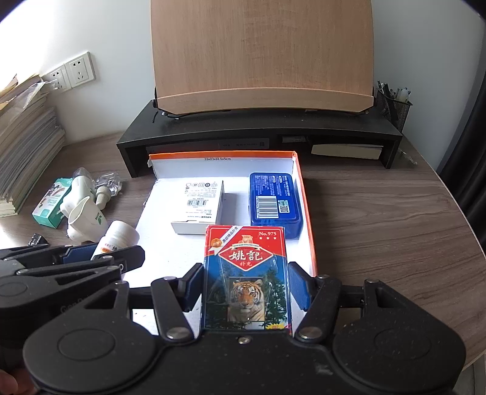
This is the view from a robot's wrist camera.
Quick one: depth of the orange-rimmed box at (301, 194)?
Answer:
around 26.8 centimeters
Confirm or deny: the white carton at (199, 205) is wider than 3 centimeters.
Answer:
yes
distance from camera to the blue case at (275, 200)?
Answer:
around 27.7 centimeters
